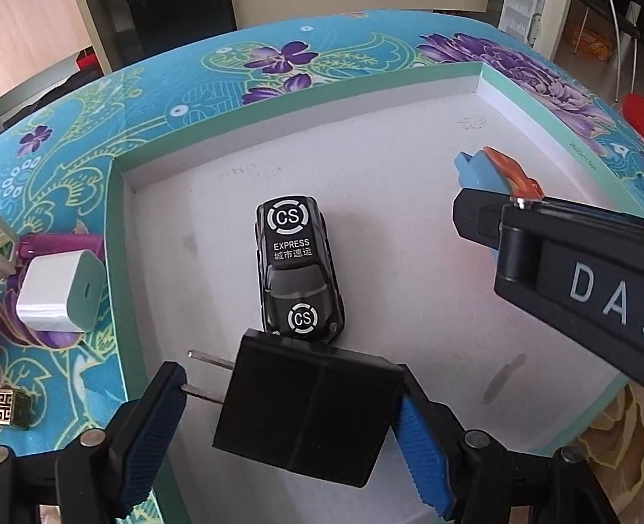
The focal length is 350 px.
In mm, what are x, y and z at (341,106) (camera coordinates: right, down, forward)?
(16, -106, 225)

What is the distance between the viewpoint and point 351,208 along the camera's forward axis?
0.190 meters

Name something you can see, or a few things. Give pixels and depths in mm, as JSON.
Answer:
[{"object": "black plug charger", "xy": [310, 415], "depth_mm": 100}, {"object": "white charger", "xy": [60, 294], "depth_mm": 139}, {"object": "black toy car", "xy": [298, 265], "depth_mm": 140}, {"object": "white tray", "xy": [390, 144], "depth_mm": 219}]

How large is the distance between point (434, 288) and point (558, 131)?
0.553 ft

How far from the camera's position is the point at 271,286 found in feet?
0.462

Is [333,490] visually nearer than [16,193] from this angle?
Yes

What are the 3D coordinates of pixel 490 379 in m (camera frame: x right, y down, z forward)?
(0.076, 0.051, 0.139)

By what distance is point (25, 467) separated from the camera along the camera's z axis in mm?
51

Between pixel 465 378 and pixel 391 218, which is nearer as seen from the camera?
pixel 465 378

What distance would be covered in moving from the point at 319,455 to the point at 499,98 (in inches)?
11.21

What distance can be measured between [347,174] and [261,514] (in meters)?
0.180

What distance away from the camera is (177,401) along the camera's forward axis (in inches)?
3.91

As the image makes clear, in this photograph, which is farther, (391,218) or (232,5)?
(232,5)

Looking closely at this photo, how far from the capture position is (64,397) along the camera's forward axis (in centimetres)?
13.3

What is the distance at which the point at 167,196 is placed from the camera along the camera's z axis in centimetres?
19.8

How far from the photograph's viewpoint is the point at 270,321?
139mm

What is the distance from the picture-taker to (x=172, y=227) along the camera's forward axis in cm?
18.5

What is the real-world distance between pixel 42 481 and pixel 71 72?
5.505ft
